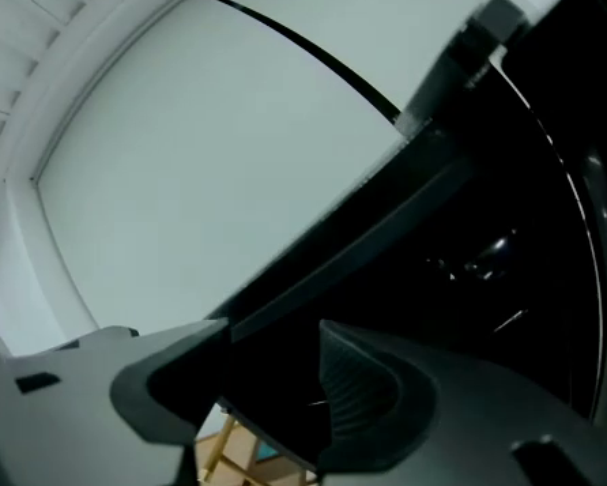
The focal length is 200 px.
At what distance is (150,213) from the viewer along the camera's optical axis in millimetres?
739

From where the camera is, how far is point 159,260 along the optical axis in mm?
758

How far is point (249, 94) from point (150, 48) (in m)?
0.782

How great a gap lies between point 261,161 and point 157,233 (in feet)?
1.801

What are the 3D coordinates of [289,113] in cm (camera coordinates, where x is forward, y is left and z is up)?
(71.8, 4.4, 50.9)

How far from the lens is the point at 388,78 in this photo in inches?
27.36

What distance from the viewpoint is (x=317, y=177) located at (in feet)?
2.440

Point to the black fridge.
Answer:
(483, 241)

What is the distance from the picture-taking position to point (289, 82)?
704 mm

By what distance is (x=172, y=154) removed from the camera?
2.359ft

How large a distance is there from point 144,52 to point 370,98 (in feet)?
4.136

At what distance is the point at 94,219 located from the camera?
0.735 m

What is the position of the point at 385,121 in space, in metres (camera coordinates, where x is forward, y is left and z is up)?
(0.732, -0.346, 0.474)

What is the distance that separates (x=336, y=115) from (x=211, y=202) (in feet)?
1.993

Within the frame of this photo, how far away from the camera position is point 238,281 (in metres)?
0.768
